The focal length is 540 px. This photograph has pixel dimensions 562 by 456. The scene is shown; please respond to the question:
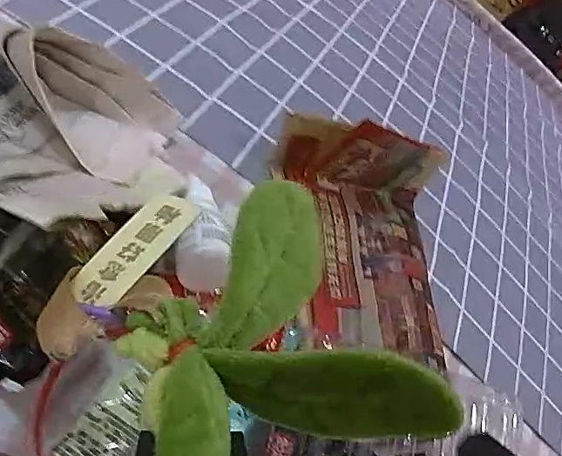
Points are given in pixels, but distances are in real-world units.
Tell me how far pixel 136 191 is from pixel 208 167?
2.51 inches

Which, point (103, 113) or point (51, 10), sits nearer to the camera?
point (103, 113)

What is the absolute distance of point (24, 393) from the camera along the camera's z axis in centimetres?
16.9

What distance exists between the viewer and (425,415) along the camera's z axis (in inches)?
5.15

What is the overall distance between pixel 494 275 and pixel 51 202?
1.054 feet

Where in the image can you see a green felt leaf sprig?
[257, 333]

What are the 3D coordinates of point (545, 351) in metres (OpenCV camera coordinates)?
(0.208, 0.086, 0.375)

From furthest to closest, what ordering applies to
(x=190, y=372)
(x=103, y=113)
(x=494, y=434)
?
1. (x=494, y=434)
2. (x=103, y=113)
3. (x=190, y=372)

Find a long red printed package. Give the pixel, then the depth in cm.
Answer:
[370,241], 29.2 cm

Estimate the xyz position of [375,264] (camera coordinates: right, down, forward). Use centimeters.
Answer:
(5.0, 1.9, 28.5)

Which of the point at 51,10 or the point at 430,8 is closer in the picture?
the point at 51,10

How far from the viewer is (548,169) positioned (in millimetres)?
575

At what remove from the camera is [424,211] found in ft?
1.204

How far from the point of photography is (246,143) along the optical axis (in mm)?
301

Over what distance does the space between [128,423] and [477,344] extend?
23.6 centimetres

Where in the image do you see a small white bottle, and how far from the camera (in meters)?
(201, 241), 0.218 meters

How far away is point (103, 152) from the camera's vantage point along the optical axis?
22.7 centimetres

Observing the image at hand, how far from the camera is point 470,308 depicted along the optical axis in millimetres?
341

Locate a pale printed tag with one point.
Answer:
(132, 251)

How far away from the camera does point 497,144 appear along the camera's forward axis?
51.2 cm

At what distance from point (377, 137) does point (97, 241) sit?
0.491 feet
